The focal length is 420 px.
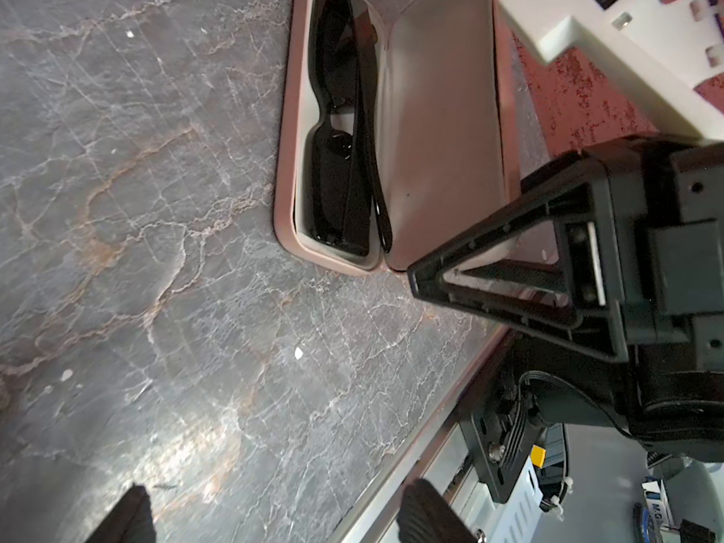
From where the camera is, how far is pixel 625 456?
551mm

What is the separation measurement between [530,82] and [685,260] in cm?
50.3

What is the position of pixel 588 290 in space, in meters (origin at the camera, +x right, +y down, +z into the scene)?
(0.078, 0.006, 0.170)

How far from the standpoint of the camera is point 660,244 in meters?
0.154

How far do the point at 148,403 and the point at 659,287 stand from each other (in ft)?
0.574

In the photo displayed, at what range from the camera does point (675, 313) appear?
0.160m

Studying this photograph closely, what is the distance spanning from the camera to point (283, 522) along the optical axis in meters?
0.182

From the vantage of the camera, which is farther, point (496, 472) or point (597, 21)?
point (496, 472)

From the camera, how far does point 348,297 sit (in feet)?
0.778

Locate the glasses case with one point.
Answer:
(291, 149)

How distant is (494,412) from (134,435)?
246 millimetres

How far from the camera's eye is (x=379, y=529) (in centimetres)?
22.8

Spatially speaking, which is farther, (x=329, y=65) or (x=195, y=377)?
(x=329, y=65)

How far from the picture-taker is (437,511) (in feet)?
0.285

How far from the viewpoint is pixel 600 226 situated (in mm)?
158

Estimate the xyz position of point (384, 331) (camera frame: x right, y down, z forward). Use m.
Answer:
(0.011, 0.033, 0.257)

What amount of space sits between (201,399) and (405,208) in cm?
14.7

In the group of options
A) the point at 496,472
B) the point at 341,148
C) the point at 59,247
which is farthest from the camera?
the point at 496,472
